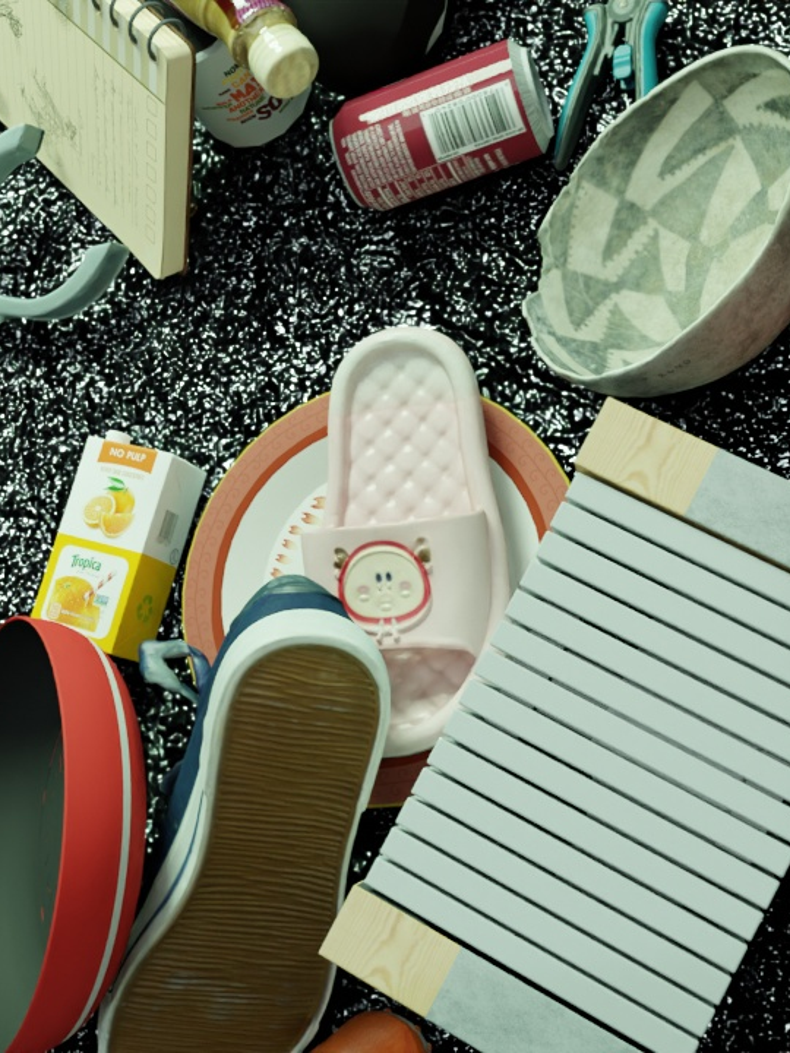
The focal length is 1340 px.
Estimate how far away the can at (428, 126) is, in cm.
74.3
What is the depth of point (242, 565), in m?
0.705
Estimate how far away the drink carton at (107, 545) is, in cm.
76.6
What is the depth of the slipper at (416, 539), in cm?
67.3
